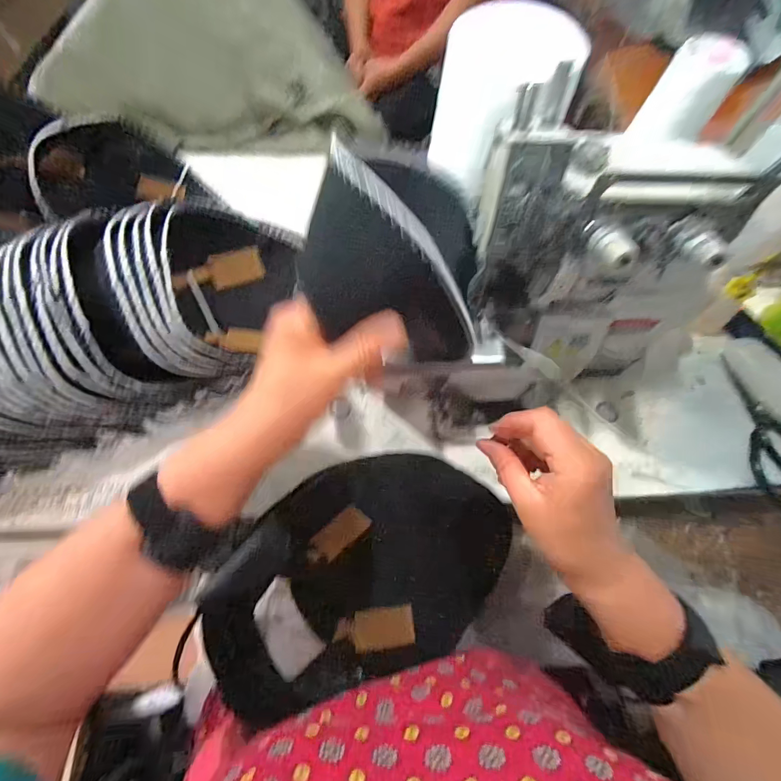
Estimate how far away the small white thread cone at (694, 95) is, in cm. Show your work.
Opposite edges: (725, 36), (654, 142)
True size ~ 15.5 cm
Apparent size = sqrt((725 - 654)**2 + (142 - 36)**2) = 128 px
Focal length ~ 390 px
Distance from the camera = focal length * true size / apparent size = 390 * 15.5 / 128 = 47.2 cm
